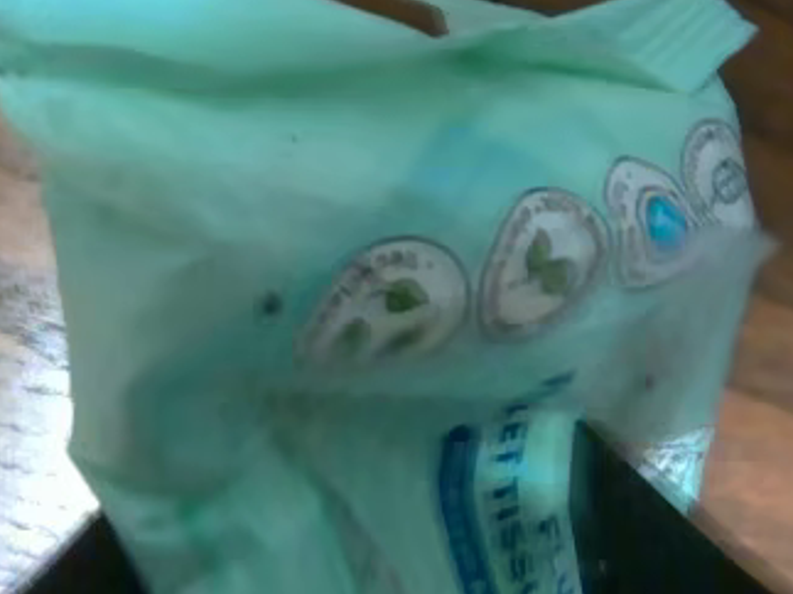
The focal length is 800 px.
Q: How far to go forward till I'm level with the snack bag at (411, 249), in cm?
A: Still 0.8 centimetres.
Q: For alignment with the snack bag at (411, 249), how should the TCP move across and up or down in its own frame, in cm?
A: It's 0.5 centimetres to the right and 3.0 centimetres up in the gripper's frame.
